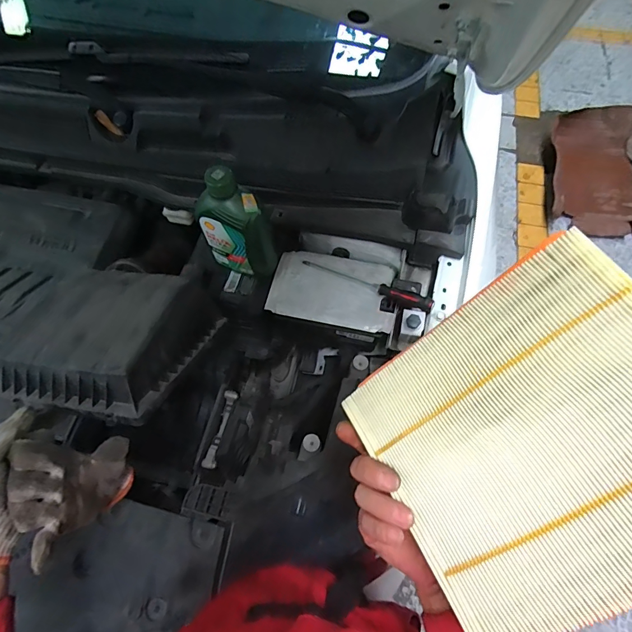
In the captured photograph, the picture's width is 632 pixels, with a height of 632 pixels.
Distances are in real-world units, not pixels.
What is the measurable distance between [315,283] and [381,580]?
516 millimetres

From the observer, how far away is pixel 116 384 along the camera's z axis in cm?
48.6

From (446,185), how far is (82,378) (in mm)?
660

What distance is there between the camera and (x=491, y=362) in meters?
0.294

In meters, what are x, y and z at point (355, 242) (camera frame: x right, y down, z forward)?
(0.073, -0.136, 0.730)

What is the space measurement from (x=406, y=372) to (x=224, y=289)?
1.502 feet

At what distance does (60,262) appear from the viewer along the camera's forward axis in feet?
2.465

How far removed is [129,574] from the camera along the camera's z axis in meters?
0.567

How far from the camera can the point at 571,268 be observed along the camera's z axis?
28.3 cm

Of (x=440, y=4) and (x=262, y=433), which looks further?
(x=262, y=433)

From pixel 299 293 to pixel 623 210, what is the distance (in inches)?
91.48

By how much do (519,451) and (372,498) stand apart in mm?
125

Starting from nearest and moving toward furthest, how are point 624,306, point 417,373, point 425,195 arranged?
point 624,306 < point 417,373 < point 425,195

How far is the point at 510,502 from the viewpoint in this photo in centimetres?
27.4

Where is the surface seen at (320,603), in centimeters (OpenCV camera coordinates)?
(0.5, 32.9, 44.9)

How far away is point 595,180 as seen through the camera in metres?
2.186

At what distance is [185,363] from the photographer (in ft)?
1.826

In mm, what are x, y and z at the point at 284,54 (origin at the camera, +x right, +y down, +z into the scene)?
(-56, -471, 709)

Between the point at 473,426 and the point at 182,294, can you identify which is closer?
the point at 473,426

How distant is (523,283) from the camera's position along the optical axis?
0.297 meters

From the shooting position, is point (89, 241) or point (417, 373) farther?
point (89, 241)

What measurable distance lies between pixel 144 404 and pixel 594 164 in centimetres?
262.8

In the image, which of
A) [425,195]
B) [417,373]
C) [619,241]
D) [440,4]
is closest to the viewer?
[417,373]
